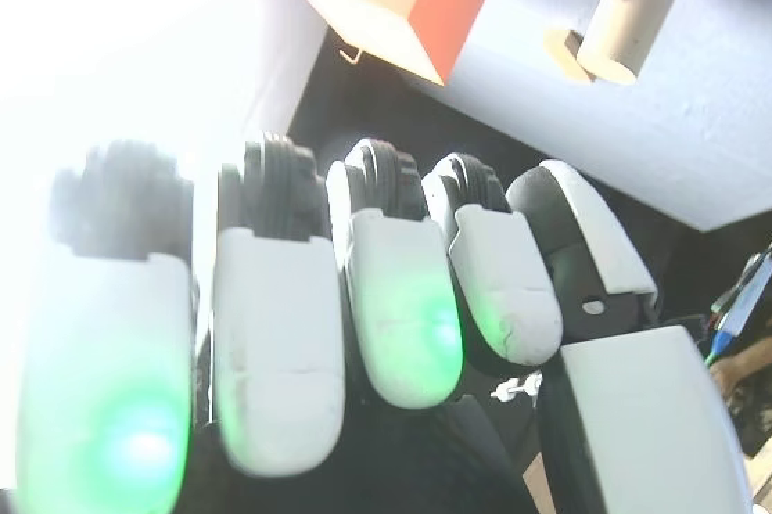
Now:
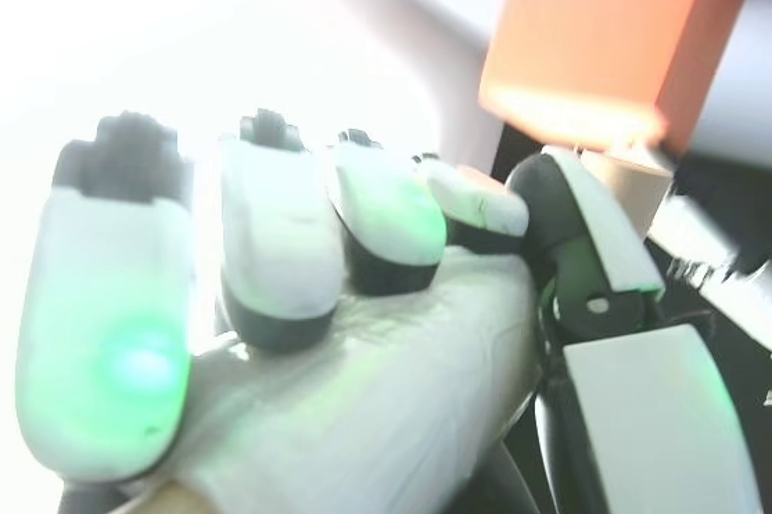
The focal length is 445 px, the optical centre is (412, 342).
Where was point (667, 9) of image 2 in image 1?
out of view
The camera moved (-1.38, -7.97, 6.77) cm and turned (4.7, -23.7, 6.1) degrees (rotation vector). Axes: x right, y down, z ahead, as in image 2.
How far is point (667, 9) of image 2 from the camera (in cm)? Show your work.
Match in image 1: out of view, so can't triangulate
Depth by eye ≈ 18.0 cm
